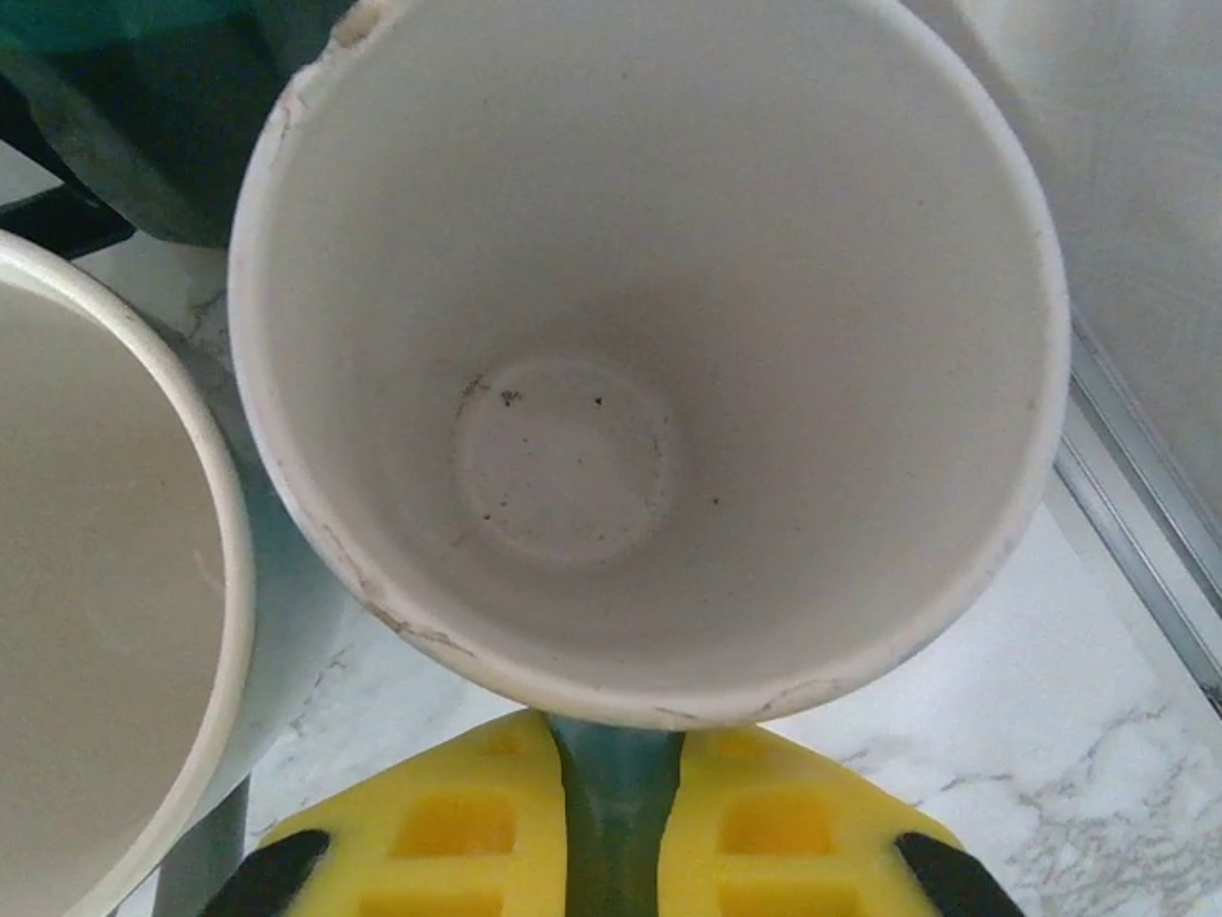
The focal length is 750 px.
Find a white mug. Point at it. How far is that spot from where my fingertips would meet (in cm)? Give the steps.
Where the fingertips would meet: pixel (615, 754), depth ≈ 9.3 cm
White mug: pixel (652, 314), depth ≈ 12.7 cm
Forward = object depth - fingertip depth = 12.7 - 9.3 = 3.4 cm
Right of the fingertips ≈ 0.6 cm
Down from the fingertips ≈ -6.1 cm
Total distance = √(forward² + right² + down²) = √(3.4² + 0.6² + (-6.1)²) = 7.0 cm
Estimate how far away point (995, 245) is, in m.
0.074
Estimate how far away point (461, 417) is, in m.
0.140
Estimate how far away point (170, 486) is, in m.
0.163
